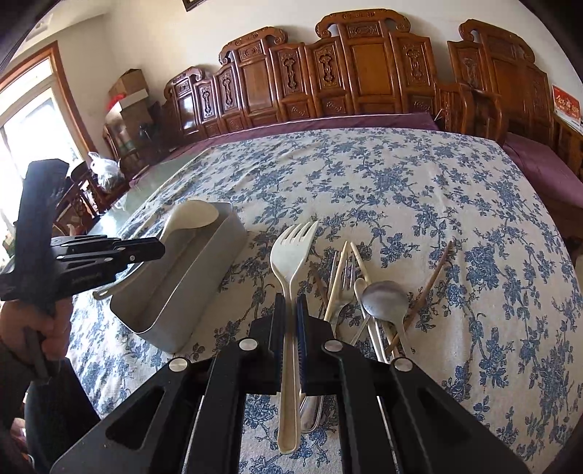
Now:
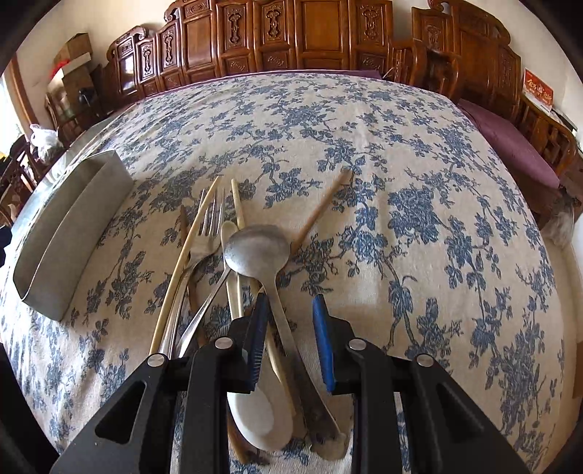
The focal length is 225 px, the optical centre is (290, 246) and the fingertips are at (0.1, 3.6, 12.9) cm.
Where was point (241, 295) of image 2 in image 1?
[379, 333]
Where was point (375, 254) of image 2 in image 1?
[459, 300]
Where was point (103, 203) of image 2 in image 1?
[225, 252]
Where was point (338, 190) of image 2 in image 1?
[431, 252]
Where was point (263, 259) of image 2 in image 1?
[392, 307]
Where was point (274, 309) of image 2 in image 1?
[402, 341]
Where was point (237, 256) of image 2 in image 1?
[373, 305]
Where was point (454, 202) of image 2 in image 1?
[508, 254]
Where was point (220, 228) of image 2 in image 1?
[354, 283]
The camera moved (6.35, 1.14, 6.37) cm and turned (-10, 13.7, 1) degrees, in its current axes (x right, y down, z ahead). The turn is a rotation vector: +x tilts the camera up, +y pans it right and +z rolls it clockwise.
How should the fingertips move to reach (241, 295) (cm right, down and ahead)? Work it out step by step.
In image 1: (379, 333)
Lens distortion: too large to triangulate
Depth by eye: about 13.5 cm
Right of the camera: about -3.0 cm
Down from the camera: about 3.1 cm
From the fingertips = (right, down, depth) - fingertips = (-3.0, 3.1, 13.5) - (0.1, 3.6, 12.9) = (-3.1, -0.5, 0.6) cm
Would the fingertips close on that exact spot? maybe
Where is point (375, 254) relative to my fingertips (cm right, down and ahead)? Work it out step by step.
In image 1: (459, 300)
Lens distortion: too large to triangulate
Depth by eye: about 14.7 cm
Right of the camera: about 5.8 cm
Down from the camera: about 0.6 cm
From the fingertips = (right, down, depth) - fingertips = (5.8, 0.6, 14.7) - (0.1, 3.6, 12.9) = (5.7, -3.0, 1.8) cm
Would the fingertips close on that exact spot? no
